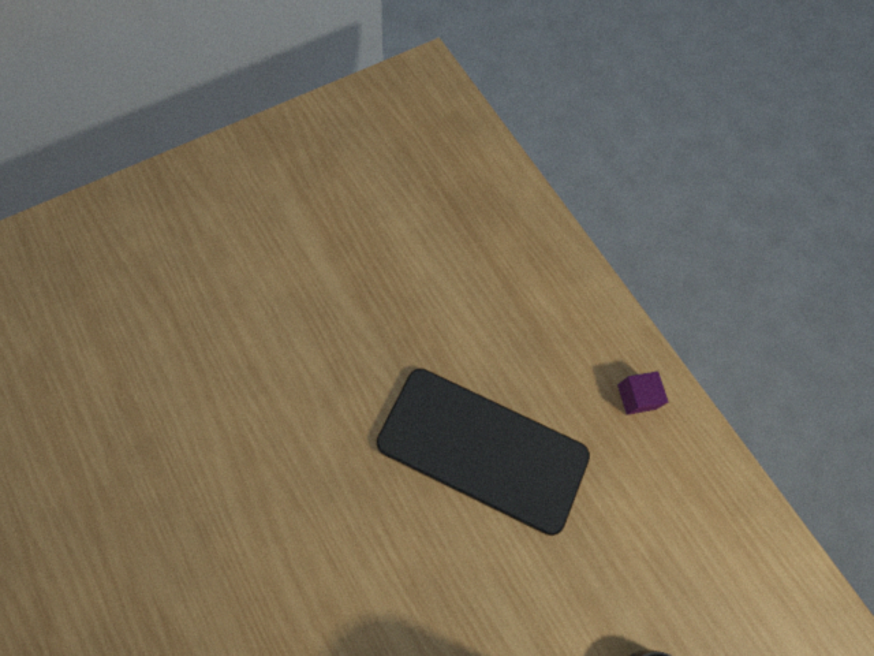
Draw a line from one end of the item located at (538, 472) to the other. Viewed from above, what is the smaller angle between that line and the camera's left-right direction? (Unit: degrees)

25

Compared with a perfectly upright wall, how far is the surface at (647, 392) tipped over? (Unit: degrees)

90

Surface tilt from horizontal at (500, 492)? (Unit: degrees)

0

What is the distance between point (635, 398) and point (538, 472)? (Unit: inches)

4

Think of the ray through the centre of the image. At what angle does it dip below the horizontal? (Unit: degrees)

69

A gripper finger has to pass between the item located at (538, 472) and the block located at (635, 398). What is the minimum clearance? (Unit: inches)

2

